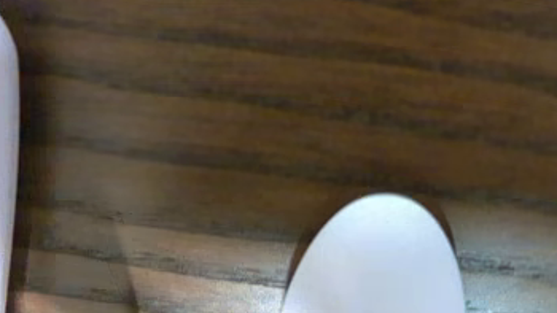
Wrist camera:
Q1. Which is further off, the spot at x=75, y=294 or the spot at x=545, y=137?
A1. the spot at x=75, y=294

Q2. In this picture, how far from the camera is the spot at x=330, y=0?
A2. about 76 mm

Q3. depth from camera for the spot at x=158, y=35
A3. about 83 mm

